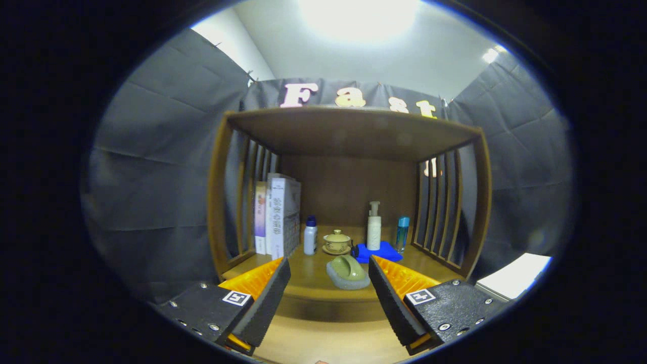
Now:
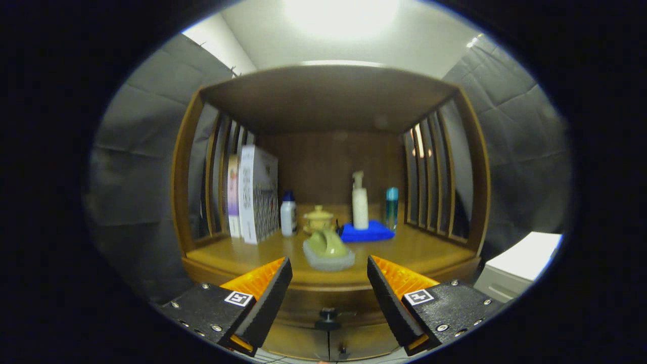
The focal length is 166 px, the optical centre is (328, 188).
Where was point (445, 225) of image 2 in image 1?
[446, 251]
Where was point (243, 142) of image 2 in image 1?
[268, 165]
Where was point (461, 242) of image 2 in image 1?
[456, 268]
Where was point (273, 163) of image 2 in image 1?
[297, 188]
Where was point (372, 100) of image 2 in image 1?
[396, 139]
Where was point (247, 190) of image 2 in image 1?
[278, 218]
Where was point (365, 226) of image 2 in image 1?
[377, 248]
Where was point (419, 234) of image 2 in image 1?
[423, 257]
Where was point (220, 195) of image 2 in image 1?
[248, 217]
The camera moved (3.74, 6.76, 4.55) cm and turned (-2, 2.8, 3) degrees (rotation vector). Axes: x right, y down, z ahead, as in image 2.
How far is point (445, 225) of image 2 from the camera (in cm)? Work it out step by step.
In image 1: (446, 251)
Lens distortion: too large to triangulate
Depth: about 29.5 cm
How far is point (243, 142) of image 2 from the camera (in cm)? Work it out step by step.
In image 1: (268, 165)
Lens distortion: too large to triangulate
Depth: about 42.5 cm
